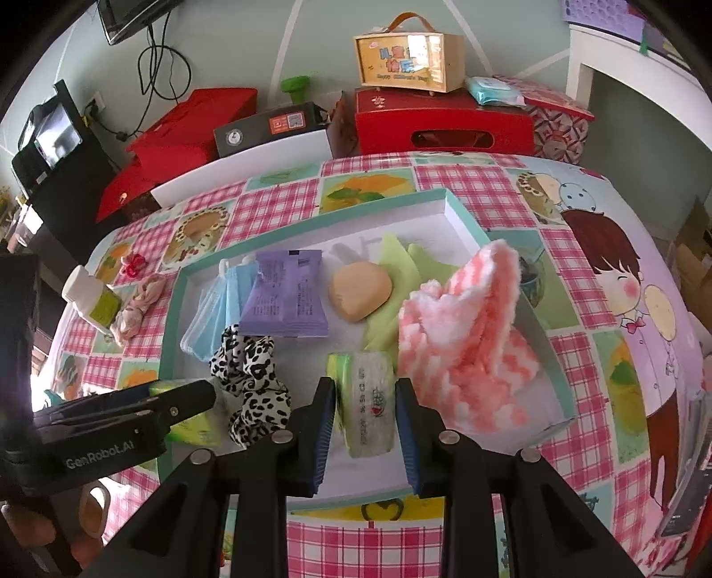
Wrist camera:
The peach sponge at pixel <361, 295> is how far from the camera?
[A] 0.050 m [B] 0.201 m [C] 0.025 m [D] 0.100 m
[B]
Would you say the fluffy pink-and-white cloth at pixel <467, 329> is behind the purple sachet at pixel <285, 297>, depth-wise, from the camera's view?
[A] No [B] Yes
[A]
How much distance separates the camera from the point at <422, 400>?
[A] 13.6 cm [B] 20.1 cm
[A]
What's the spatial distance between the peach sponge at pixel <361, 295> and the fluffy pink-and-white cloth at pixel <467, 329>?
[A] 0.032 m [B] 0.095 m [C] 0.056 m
[B]
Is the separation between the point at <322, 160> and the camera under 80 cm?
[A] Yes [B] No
[A]
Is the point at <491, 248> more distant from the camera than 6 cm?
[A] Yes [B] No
[A]
